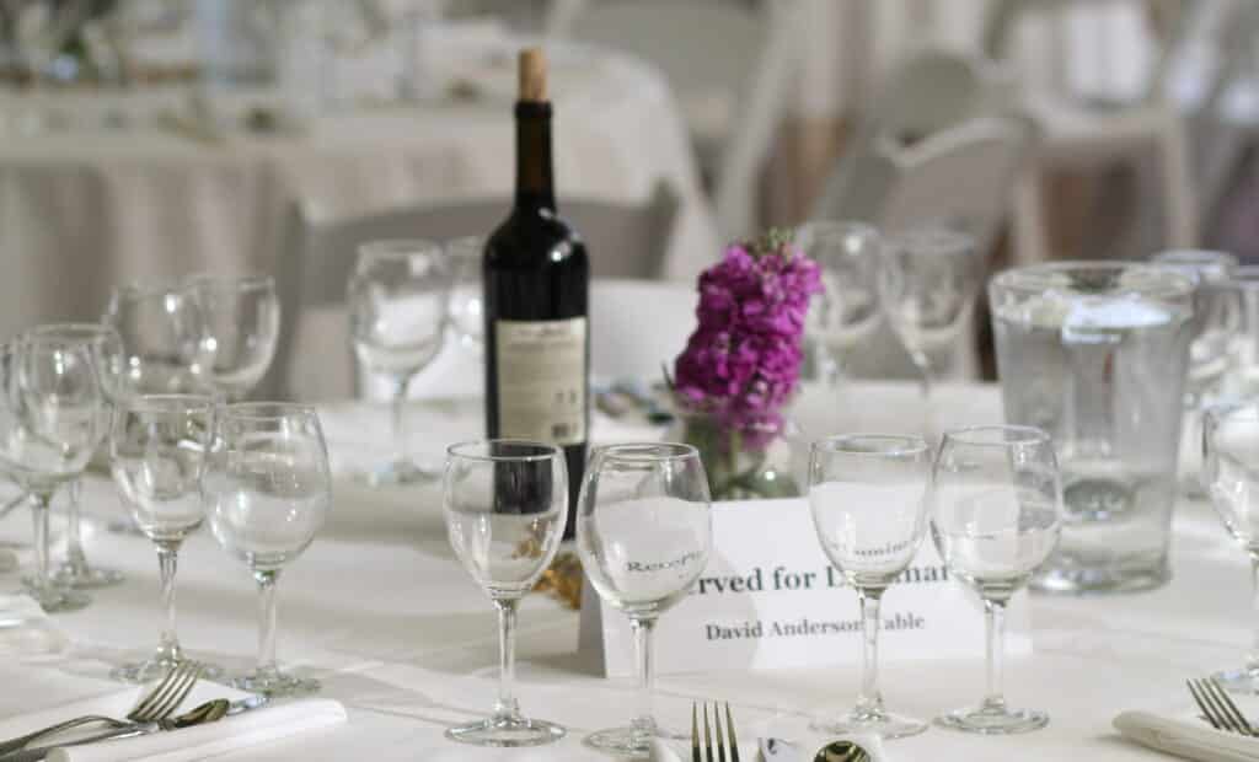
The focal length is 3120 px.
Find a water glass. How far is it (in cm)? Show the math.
Pixel: (995, 540)
Edge pixels: (992, 733), (997, 425)
Span in the image = √((997 - 992)² + (733 - 425)²) = 308 px
Physical span ≈ 17.0 cm
Distance = focal length × physical span / span in the image = 3120 × 17.0 / 308 = 172.2 cm
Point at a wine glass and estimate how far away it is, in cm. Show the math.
Pixel: (642, 553)
Edge pixels: (632, 755), (647, 445)
Span in the image = √((647 - 632)² + (755 - 445)²) = 310 px
Physical span ≈ 16.8 cm
Distance = focal length × physical span / span in the image = 3120 × 16.8 / 310 = 169.1 cm
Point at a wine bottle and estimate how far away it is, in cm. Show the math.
Pixel: (536, 301)
Edge pixels: (525, 52), (567, 536)
Span in the image = √((567 - 525)² + (536 - 52)²) = 486 px
Physical span ≈ 32.5 cm
Distance = focal length × physical span / span in the image = 3120 × 32.5 / 486 = 208.6 cm
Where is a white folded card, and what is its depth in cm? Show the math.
Pixel: (794, 605)
Edge pixels: (583, 605), (1026, 605)
Span in the image = 1026 - 583 = 443 px
Physical span ≈ 26.4 cm
Distance = focal length × physical span / span in the image = 3120 × 26.4 / 443 = 185.9 cm
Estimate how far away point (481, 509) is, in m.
1.708
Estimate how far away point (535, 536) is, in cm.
170.8
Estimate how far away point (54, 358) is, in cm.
197.8
